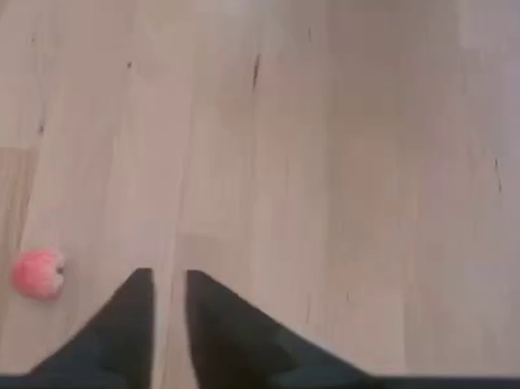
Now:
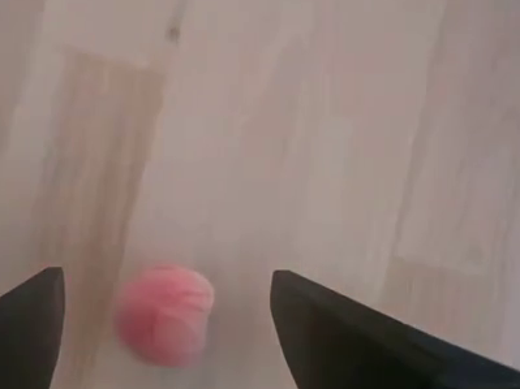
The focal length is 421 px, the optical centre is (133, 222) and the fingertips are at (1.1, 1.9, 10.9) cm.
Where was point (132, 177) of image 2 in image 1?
[23, 206]
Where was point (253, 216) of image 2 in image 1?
[91, 218]
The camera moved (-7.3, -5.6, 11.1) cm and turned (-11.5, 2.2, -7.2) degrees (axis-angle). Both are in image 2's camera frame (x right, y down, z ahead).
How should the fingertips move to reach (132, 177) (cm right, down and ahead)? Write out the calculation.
Same point in image 1: (23, 206)
Lens distortion: small
Corrected for the turn = (23, 206) rotated by (11.5, -2.2, 7.2) degrees = (10, 104)
Disparity in x = 10 - 132 = -122 px
Pixels from centre = 10 - 133 = -123 px
Depth = (focal length * move right - pixels from centre * move ahead) / disparity = (421 * (-7.3) - (-123) * 11.1) / (-122) = (-3073.3 - (-1365.3)) / (-122) = -1708 / (-122) = 14.0 cm
Right of the camera = (x - centre x) * depth / focal length = (132 - 133) * 14.0 / 421 = 0.0 cm
Down from the camera = (y - centre y) * depth / focal length = (177 - 222) * 14.0 / 421 = -1.5 cm
Offset = (right, down, depth) - fingertips = (0.0, -1.5, 14.0) - (1.1, 1.9, 10.9) = (-1.1, -3.4, 3.1) cm
Between the fingers? no
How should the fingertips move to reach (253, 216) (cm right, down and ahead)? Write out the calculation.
Same point in image 1: (91, 218)
Lens distortion: small
Corrected for the turn = (91, 218) rotated by (11.5, -2.2, 7.2) degrees = (80, 126)
Disparity in x = 80 - 253 = -173 px
Pixels from centre = 80 - 133 = -53 px
Depth = (focal length * move right - pixels from centre * move ahead) / disparity = (421 * (-7.3) - (-53) * 11.1) / (-173) = (-3073.3 - (-588.3)) / (-173) = -2485 / (-173) = 14.4 cm
Right of the camera = (x - centre x) * depth / focal length = (253 - 133) * 14.4 / 421 = 4.1 cm
Down from the camera = (y - centre y) * depth / focal length = (216 - 222) * 14.4 / 421 = -0.2 cm
Offset = (right, down, depth) - fingertips = (4.1, -0.2, 14.4) - (1.1, 1.9, 10.9) = (3.0, -2.1, 3.5) cm
Between the fingers? no
